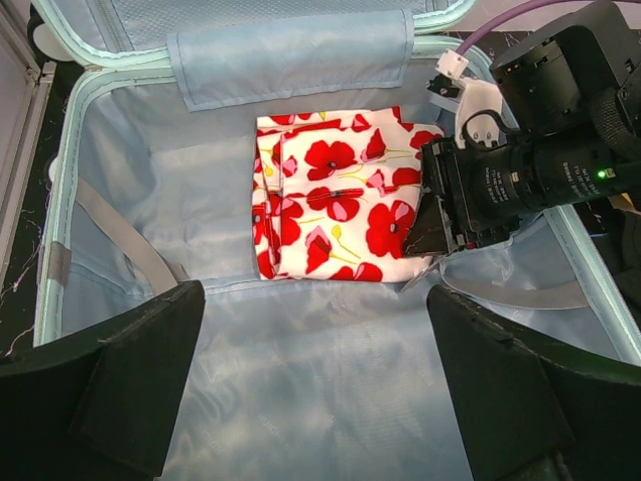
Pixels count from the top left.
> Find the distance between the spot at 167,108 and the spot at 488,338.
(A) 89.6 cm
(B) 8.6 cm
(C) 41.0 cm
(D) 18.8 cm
C
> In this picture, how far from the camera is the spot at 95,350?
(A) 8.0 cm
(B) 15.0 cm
A
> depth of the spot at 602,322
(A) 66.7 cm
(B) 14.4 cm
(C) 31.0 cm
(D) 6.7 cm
C
